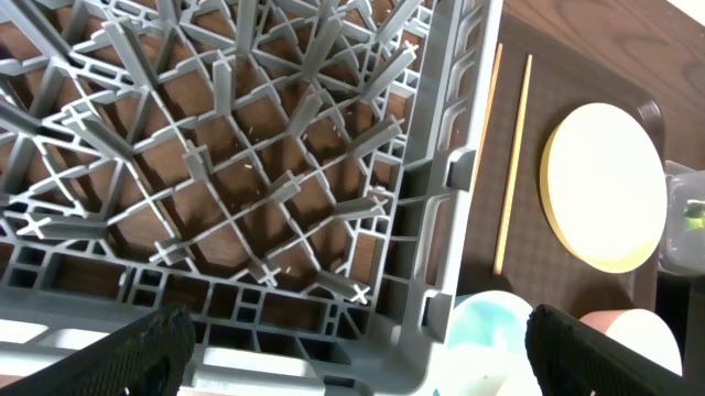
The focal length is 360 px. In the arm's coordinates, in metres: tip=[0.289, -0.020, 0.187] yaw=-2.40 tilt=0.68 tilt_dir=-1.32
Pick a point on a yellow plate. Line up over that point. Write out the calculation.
Yellow plate: pixel (600, 177)
Going straight down, the gripper lands at: (266, 275)
Error right in the image: about 0.371 m
Error up in the image: about 0.102 m
Image right, in the arm's axes = (cos(yaw), sin(yaw)) = (cos(-2.40), sin(-2.40)) = (-0.737, -0.675)
Image up, in the arm's axes = (-sin(yaw), cos(yaw)) = (0.675, -0.737)
Move = error right * image right + error up * image up = 0.371 * (-0.737, -0.675) + 0.102 * (0.675, -0.737) = (-0.205, -0.326) m
New position = tip + move = (0.289, -0.020) + (-0.205, -0.326) = (0.084, -0.346) m
Distance to move = sqrt((-0.205)^2 + (-0.326)^2) = 0.385 m
Lined up to begin with (within 0.02 m)? 0.385 >= 0.02, so no
